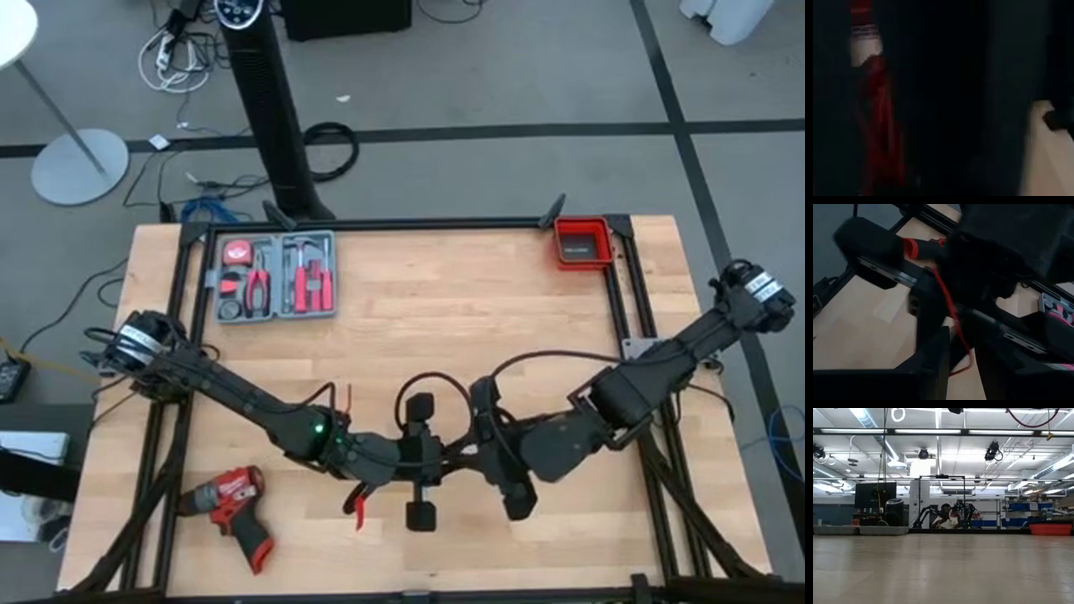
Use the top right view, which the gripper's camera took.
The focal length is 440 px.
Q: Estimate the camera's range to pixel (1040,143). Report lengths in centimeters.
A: 45.9
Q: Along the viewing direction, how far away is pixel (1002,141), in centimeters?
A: 6.5
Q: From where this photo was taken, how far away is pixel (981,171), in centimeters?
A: 6.8
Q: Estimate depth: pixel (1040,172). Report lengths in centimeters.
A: 42.5
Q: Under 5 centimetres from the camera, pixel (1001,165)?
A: no
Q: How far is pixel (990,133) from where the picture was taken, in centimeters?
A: 6.5
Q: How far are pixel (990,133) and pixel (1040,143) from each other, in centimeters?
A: 40.7
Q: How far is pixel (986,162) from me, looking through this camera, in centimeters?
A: 6.7
